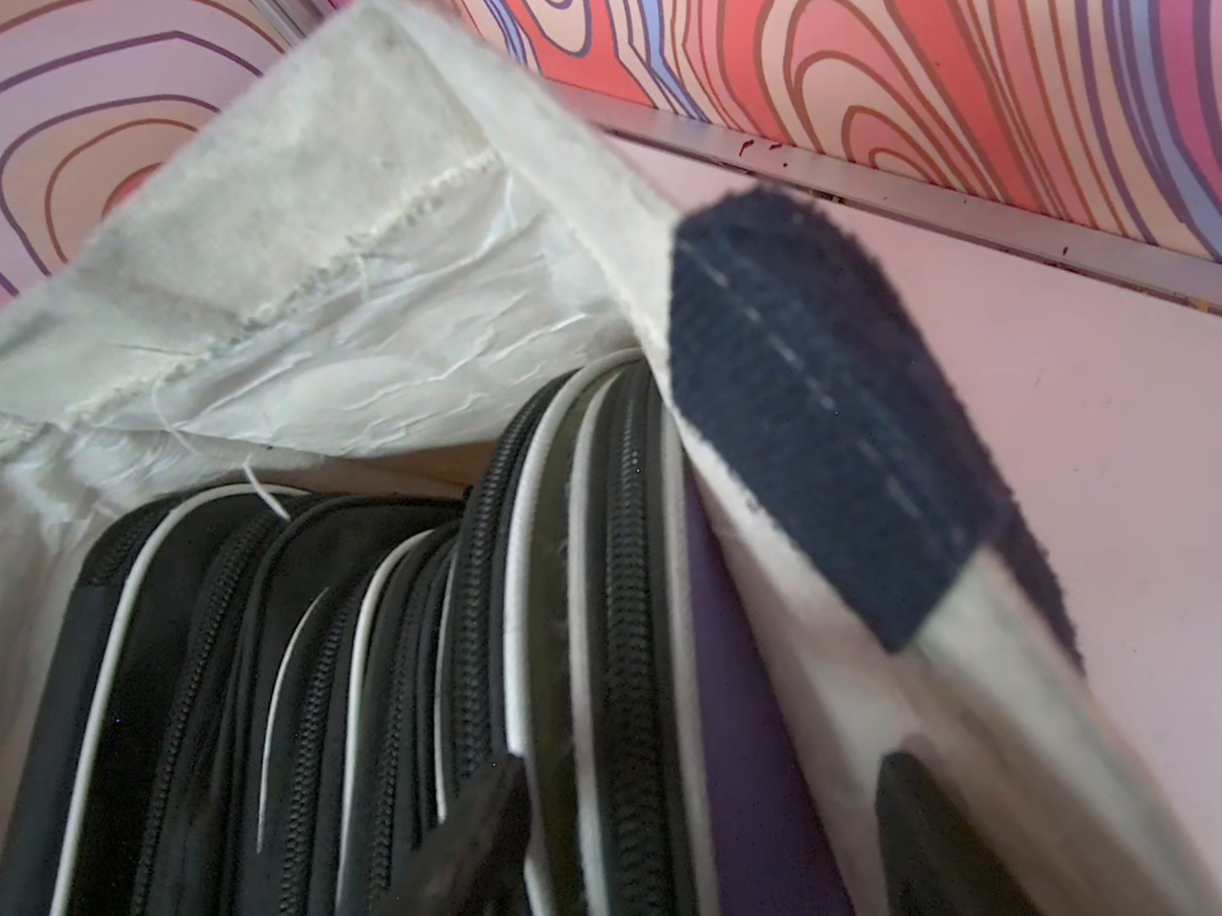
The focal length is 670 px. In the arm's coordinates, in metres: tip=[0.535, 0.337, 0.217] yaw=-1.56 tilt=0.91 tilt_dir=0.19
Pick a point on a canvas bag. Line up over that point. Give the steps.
Canvas bag: pixel (395, 246)
Where the gripper would land: (703, 793)
Gap right in the picture ≈ -0.059 m
Gap up in the picture ≈ 0.088 m
Picture right, in the arm's axes = (cos(yaw), sin(yaw)) = (cos(-1.56), sin(-1.56)) = (0.011, -1.000)
Picture up, in the arm's axes = (-sin(yaw), cos(yaw)) = (1.000, 0.011)
Move = gap right × picture right + gap up × picture up = -0.059 × (0.011, -1.000) + 0.088 × (1.000, 0.011) = (0.087, 0.060) m
New position = tip + move = (0.535, 0.337) + (0.087, 0.060) = (0.622, 0.397) m
Distance to move = √(0.087² + 0.060²) = 0.106 m
Lined up already (within 0.02 m)? 0.106 ≥ 0.02, so no
